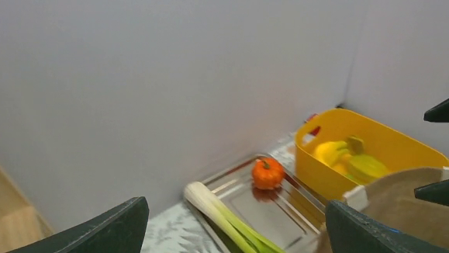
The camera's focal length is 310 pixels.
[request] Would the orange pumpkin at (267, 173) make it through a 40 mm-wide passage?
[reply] No.
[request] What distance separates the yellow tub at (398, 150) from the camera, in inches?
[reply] ~28.3 in.
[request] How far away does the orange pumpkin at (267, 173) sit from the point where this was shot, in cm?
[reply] ~71.1 cm.
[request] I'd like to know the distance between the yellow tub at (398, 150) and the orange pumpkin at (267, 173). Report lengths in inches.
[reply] ~12.4 in.
